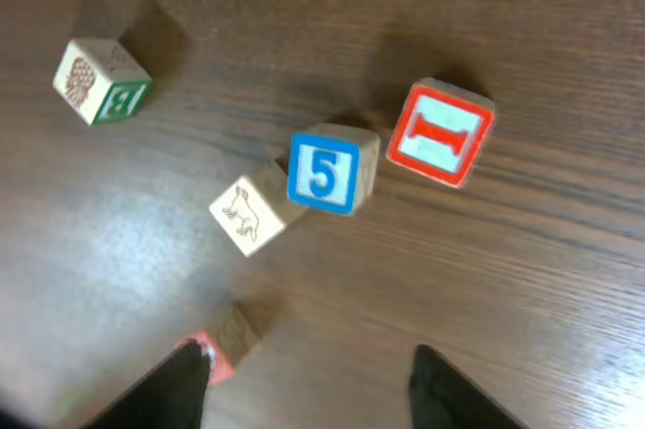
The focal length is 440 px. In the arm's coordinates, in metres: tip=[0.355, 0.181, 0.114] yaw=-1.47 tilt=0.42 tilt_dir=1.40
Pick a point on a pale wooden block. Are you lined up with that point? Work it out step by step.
Pale wooden block: at (252, 210)
Where the gripper would land: (412, 204)
Error right in the image: about -0.066 m
Error up in the image: about -0.002 m
Image right, in the arm's axes = (cos(yaw), sin(yaw)) = (cos(-1.47), sin(-1.47)) = (0.101, -0.995)
Image up, in the arm's axes = (-sin(yaw), cos(yaw)) = (0.995, 0.101)
Move = error right * image right + error up * image up = -0.066 * (0.101, -0.995) + (-0.002) * (0.995, 0.101) = (-0.009, 0.065) m
Target = tip + move = (0.355, 0.181) + (-0.009, 0.065) = (0.346, 0.246) m
Length of the move = sqrt((-0.009)^2 + 0.065^2) = 0.066 m
Lined up (within 0.02 m)? 0.066 >= 0.02, so no
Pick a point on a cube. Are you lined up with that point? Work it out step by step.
Cube: at (102, 83)
Where the gripper would land: (412, 204)
Error right in the image: about -0.146 m
Error up in the image: about 0.052 m
Image right, in the arm's axes = (cos(yaw), sin(yaw)) = (cos(-1.47), sin(-1.47)) = (0.101, -0.995)
Image up, in the arm's axes = (-sin(yaw), cos(yaw)) = (0.995, 0.101)
Move = error right * image right + error up * image up = -0.146 * (0.101, -0.995) + 0.052 * (0.995, 0.101) = (0.037, 0.151) m
Target = tip + move = (0.355, 0.181) + (0.037, 0.151) = (0.392, 0.332) m
Length of the move = sqrt(0.037^2 + 0.151^2) = 0.155 m
Lined up (within 0.02 m)? 0.155 >= 0.02, so no
